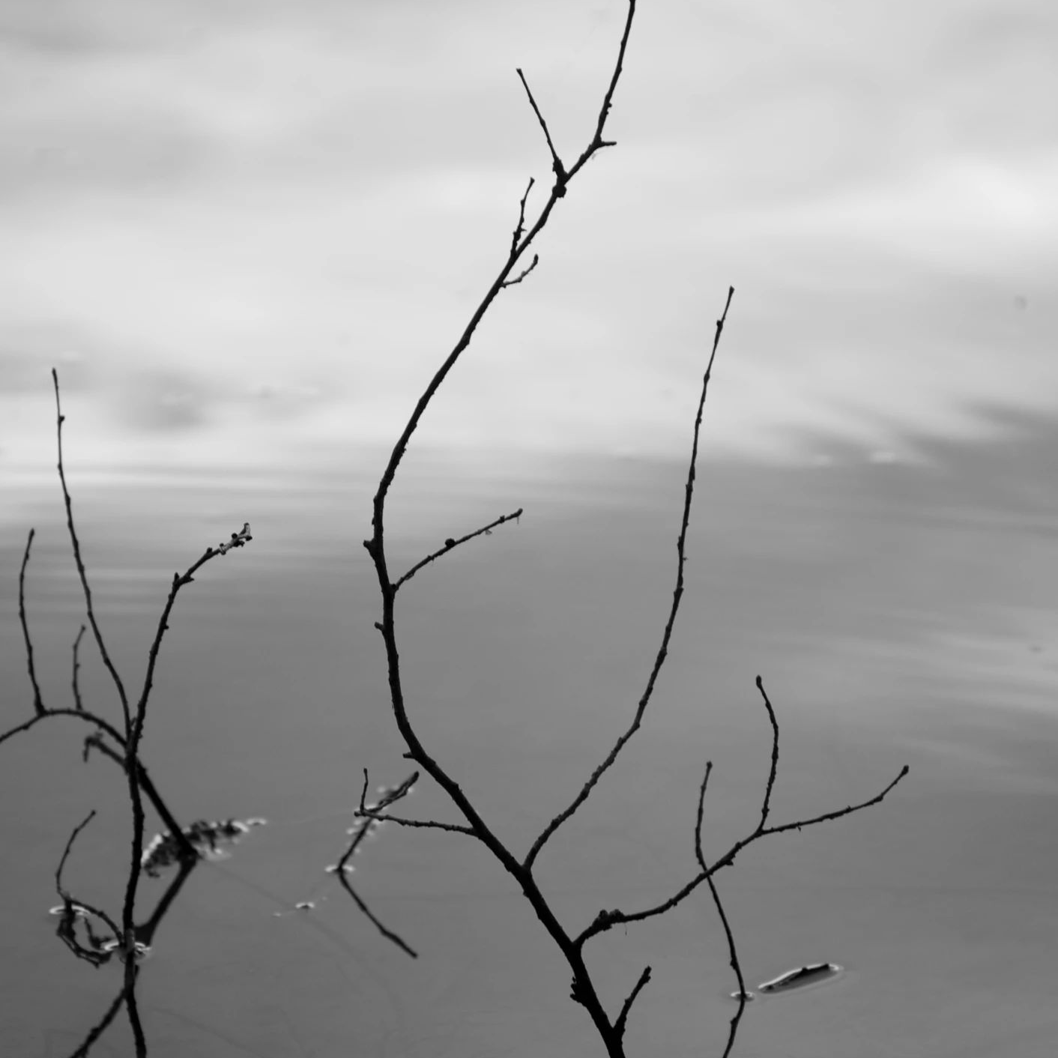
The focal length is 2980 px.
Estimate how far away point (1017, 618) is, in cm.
218.5
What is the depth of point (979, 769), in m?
1.868
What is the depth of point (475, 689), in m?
2.000
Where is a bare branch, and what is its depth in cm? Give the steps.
Position in the image: (676, 606)
Edges: (525, 862), (728, 297)
Span in the image = sqrt((728 - 525)^2 + (862 - 297)^2) = 600 px
Physical span: about 27.2 cm
Distance = focal length * physical span / span in the image = 2980 * 27.2 / 600 = 135.1 cm
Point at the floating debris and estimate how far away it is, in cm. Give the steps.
Position in the image: (199, 843)
Edges: (146, 871), (266, 818)
Span in the image = sqrt((266 - 146)^2 + (871 - 818)^2) = 131 px
Physical span: about 7.7 cm
Distance = focal length * physical span / span in the image = 2980 * 7.7 / 131 = 175.2 cm
